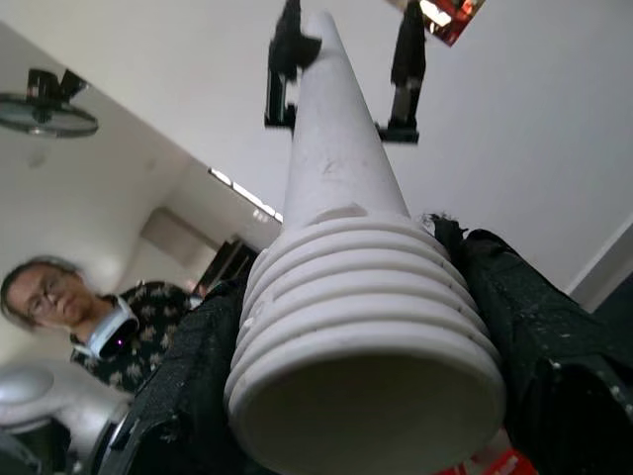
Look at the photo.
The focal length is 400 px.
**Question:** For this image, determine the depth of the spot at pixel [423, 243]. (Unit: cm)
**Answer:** I'd say 7.5 centimetres.

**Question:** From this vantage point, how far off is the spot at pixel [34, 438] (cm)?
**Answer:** 26.0 centimetres or so.

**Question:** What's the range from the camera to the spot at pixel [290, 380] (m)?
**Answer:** Looks like 0.061 metres.

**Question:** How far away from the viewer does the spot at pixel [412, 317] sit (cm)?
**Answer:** The depth is 5.9 centimetres.

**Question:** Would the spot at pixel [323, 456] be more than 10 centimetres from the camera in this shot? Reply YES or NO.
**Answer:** NO.

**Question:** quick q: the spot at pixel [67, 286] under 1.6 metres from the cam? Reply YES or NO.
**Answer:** YES.

